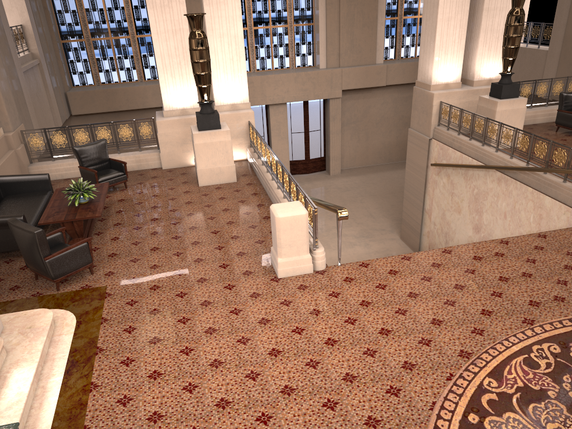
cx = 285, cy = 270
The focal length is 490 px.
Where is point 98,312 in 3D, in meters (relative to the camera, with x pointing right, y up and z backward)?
(-2.11, -0.47, -5.53)

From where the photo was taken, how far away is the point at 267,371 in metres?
4.53

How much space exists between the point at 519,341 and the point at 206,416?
3.03m

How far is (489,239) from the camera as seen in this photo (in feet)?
31.2

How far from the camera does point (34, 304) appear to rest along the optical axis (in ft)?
18.9

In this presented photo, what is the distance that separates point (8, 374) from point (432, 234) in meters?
9.61

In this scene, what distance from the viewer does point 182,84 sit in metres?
9.64

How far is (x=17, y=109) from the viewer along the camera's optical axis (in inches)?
403

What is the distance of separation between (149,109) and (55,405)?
13.9m

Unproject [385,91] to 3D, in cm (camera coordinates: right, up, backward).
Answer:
(359, 650, -1780)

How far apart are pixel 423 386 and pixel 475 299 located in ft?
5.19

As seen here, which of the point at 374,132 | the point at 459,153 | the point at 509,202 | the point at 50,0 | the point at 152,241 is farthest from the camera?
the point at 374,132

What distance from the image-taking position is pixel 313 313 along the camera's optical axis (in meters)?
5.31

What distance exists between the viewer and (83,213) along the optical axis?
6968 mm

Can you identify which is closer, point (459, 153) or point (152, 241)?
point (152, 241)

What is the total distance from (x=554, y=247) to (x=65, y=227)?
21.6 feet

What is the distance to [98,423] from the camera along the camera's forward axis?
4.08 meters

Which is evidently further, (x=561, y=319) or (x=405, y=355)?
(x=561, y=319)

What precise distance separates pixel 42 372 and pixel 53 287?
66.3 inches

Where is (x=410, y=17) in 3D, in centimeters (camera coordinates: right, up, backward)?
(434, 883, -1711)

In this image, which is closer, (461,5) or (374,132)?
(461,5)

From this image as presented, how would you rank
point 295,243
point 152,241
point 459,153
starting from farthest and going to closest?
point 459,153, point 152,241, point 295,243

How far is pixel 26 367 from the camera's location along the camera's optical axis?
4.51m
